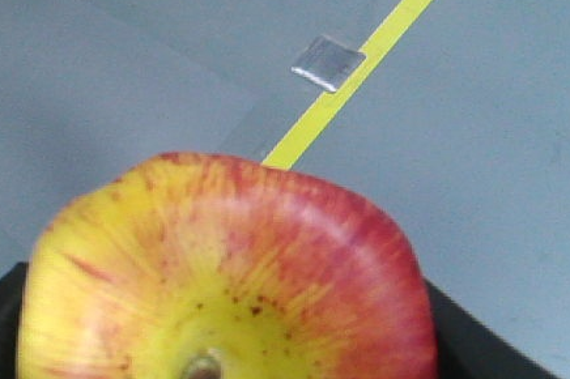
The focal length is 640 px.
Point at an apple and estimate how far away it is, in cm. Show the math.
Position in the image: (228, 322)
Edges: (21, 318), (430, 318)
Size in pixels = 430 - 21 = 409 px
Actual size ≈ 6.2 cm
Depth = focal length * actual size / size in pixels = 640 * 6.2 / 409 = 9.7 cm
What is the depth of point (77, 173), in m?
1.375
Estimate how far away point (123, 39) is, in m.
1.557
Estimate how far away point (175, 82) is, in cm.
144.8
